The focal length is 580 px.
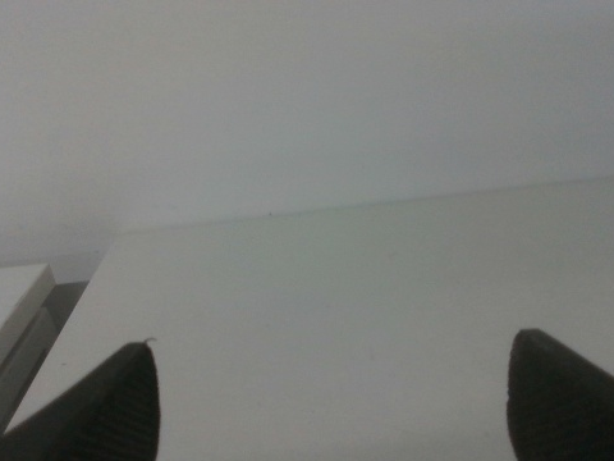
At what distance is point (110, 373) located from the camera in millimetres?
101

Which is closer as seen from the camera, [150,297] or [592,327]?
[592,327]

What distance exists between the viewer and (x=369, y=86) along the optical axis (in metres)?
0.591

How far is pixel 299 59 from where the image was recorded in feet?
1.888

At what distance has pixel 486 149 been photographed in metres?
0.629

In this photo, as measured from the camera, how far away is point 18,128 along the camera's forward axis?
1.940ft

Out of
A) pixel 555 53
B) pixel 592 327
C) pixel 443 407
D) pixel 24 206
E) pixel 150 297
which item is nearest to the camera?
pixel 443 407

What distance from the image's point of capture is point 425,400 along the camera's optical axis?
14.60 inches

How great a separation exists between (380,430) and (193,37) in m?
0.403

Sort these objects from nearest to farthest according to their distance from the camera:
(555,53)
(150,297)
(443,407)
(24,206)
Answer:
(443,407) < (150,297) < (555,53) < (24,206)

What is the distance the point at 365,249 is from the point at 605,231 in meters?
0.222

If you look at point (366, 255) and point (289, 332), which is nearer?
point (289, 332)

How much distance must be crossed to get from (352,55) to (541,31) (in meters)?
0.189

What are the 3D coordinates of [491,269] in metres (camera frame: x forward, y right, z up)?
(0.500, 0.160, -0.034)

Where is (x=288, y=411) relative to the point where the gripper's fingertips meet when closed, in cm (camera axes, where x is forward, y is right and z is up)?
(25.6, -1.7, -8.6)

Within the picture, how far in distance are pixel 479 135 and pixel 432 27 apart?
125 mm

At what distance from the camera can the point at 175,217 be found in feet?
2.111

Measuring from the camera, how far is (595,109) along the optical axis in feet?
2.021

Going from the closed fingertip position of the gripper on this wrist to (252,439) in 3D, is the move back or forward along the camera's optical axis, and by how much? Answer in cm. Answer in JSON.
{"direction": "forward", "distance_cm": 23.8}

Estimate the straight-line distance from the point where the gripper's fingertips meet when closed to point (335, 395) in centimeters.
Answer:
27.6

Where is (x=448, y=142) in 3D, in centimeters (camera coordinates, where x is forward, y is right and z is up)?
(62.2, 15.2, 9.4)

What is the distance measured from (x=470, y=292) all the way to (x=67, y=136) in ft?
1.392

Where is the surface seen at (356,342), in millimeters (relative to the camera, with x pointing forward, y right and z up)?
(430, 37, -83)

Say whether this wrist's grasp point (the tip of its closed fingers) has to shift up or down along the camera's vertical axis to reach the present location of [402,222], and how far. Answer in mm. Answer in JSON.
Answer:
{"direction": "up", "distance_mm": 40}

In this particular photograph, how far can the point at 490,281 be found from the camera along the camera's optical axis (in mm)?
484

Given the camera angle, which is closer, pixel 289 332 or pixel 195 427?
pixel 195 427

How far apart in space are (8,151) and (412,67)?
0.422m
